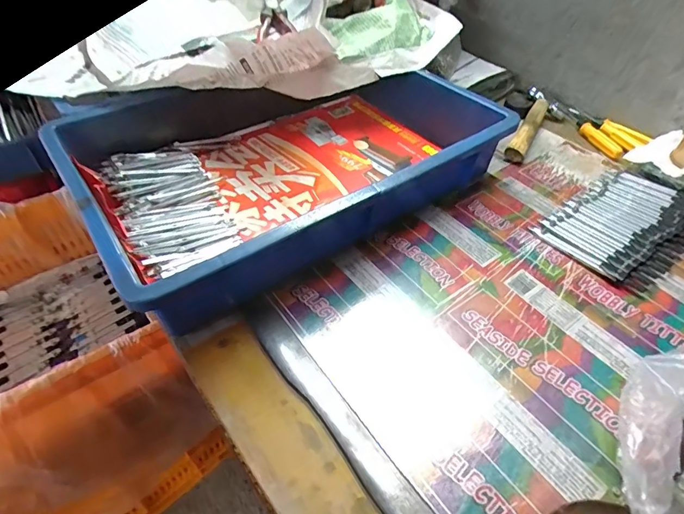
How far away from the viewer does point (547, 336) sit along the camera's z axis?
35.7cm

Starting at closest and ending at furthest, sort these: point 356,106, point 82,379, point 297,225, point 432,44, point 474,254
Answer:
1. point 297,225
2. point 474,254
3. point 82,379
4. point 432,44
5. point 356,106

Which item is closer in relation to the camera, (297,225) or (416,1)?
(297,225)

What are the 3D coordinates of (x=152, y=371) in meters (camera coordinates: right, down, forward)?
(-0.243, 0.147, 0.539)

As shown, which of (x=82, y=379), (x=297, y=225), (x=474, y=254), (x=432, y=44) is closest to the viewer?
(x=297, y=225)

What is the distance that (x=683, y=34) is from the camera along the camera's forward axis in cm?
47.9

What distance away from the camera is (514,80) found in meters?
0.637

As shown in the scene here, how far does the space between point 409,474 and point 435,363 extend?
0.288ft

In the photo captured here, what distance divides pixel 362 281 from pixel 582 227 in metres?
0.243

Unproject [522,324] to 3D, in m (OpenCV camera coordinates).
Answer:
(0.157, 0.058, 0.366)

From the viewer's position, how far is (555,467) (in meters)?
0.286

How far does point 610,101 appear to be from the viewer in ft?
1.884

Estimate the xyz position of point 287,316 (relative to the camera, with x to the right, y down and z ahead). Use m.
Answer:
(-0.047, 0.051, 0.362)

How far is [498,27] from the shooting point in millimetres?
643

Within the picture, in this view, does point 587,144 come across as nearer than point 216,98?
No

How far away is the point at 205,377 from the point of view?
33.0cm

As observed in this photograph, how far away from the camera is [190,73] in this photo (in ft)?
1.439

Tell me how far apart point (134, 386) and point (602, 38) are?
2.470ft

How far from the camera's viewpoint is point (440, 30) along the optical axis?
1.767 feet

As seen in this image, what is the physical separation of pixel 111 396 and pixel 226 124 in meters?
0.370

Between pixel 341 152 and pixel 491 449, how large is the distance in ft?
1.196

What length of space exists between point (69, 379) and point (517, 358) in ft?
1.525

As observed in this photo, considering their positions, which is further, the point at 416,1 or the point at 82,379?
the point at 416,1
